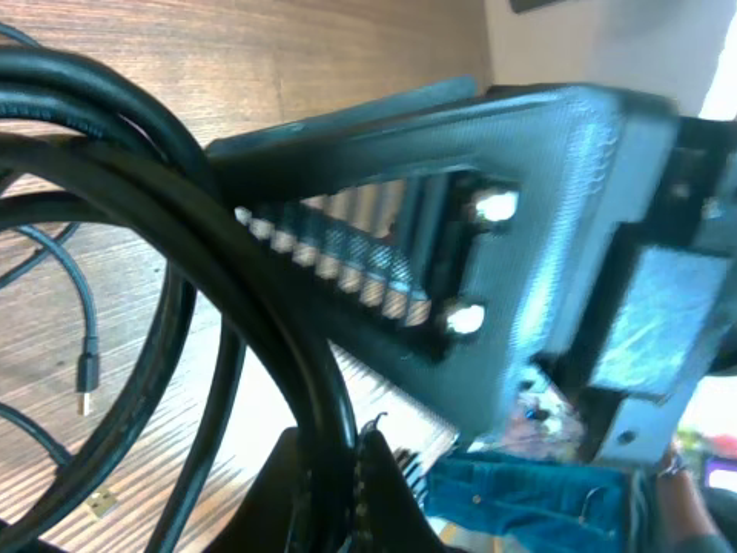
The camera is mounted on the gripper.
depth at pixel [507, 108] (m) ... 0.08
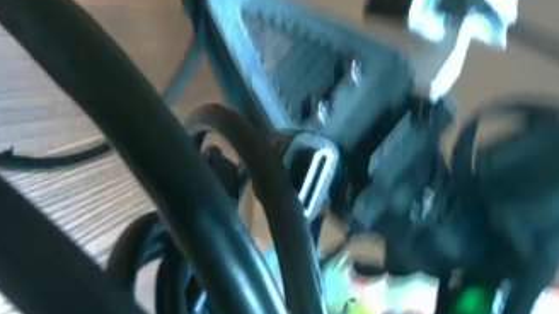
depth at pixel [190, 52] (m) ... 0.67
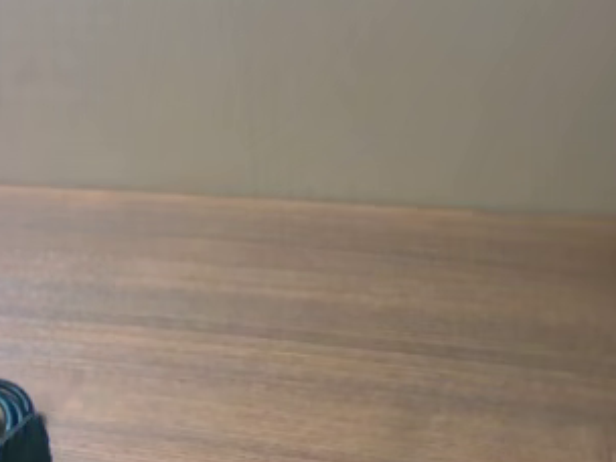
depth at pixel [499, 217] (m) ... 0.60
